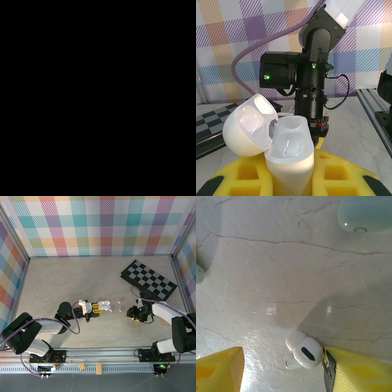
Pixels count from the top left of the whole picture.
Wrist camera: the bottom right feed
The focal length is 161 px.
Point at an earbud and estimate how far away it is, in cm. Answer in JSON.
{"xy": [306, 352], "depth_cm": 8.9}
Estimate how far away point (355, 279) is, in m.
0.071
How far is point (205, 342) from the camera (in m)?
0.152
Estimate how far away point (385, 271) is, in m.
0.065
